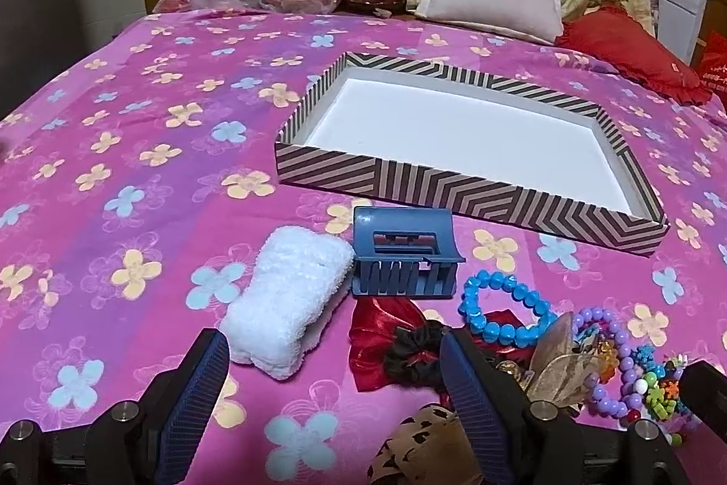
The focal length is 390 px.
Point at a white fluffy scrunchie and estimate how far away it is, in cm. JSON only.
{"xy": [301, 281], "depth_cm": 19.0}
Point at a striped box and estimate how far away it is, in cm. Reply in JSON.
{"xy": [304, 165], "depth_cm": 28.8}
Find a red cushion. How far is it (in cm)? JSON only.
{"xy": [609, 33], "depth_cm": 66.1}
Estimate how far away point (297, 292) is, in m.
0.186
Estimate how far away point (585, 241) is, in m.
0.260
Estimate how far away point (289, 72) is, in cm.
48.4
